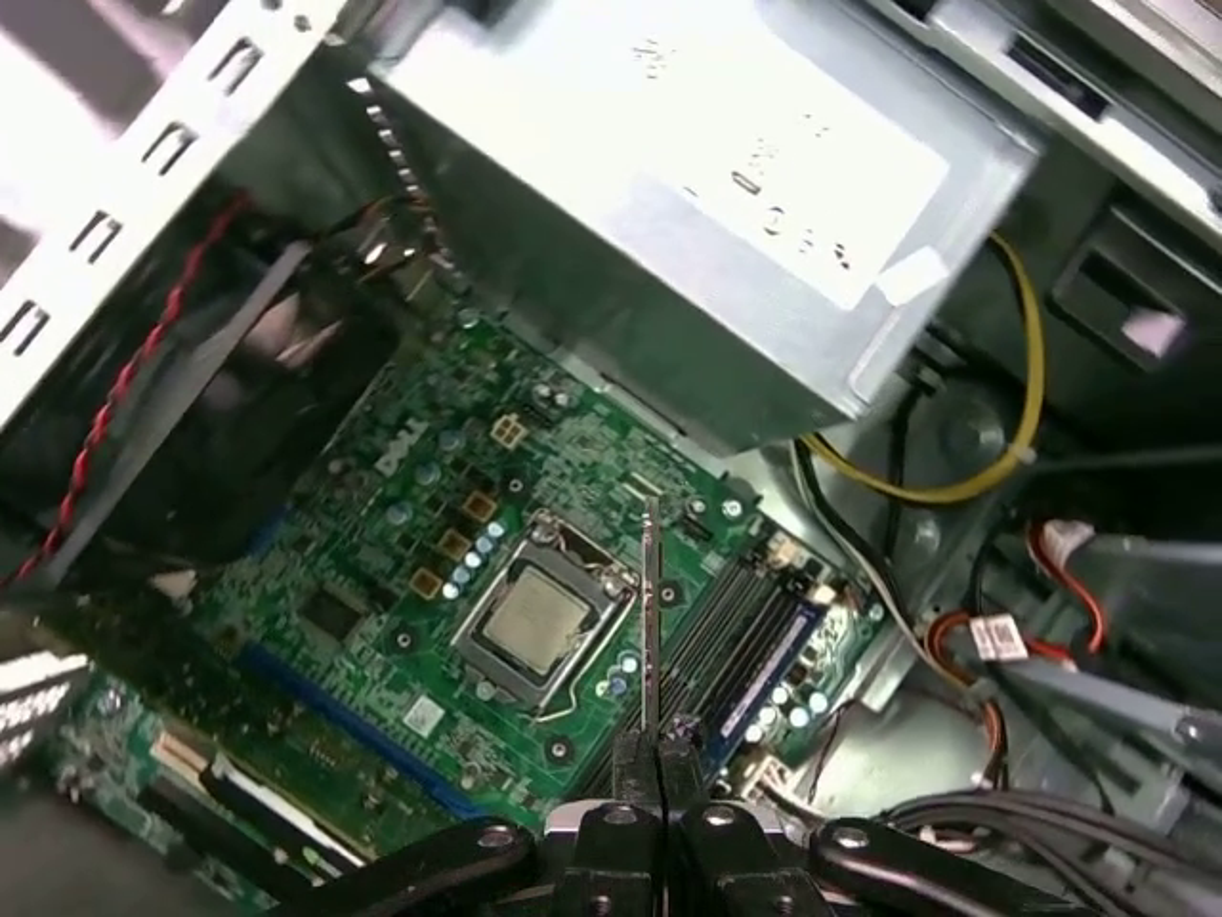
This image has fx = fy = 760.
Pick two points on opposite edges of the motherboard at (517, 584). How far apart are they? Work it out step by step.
Physical span ≈ 18.3 cm
Edges: (311, 817), (655, 430)
Span in pixels = √((655 - 311)² + (817 - 430)²) = 518 px
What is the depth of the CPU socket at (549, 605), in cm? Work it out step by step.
Physical span ≈ 6.6 cm
Edges: (493, 681), (595, 545)
Span in pixels = √((595 - 493)² + (681 - 545)²) = 170 px
Depth = focal length × physical span / span in pixels = 760 × 6.6 / 170 = 29.5 cm
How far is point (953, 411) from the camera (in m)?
0.33
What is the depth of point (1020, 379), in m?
0.31
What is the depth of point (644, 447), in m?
0.31
